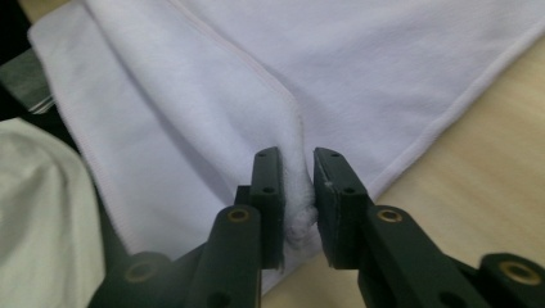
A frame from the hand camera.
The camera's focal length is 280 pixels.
The point at (243,135) lies at roughly 5.9 inches from the camera.
Along the camera's viewing axis, the point at (243,148) is 5.7 inches out.
The distance of the point at (426,265) from the bunched towel at pixel (386,51) is about 6.6 inches.
Measured from the camera, the point at (536,158) is 5.5 inches away.
